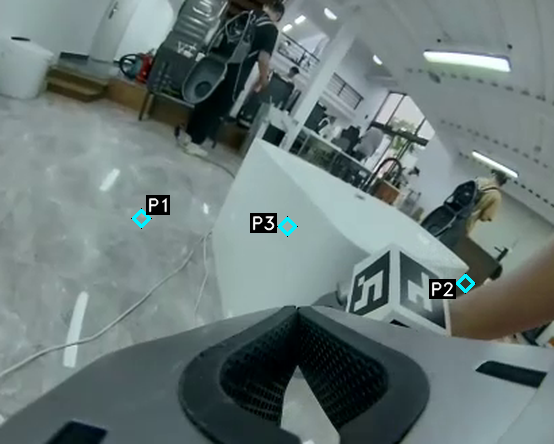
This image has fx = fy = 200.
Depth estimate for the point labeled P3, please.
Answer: ~0.52m
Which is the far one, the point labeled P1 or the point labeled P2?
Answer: the point labeled P2
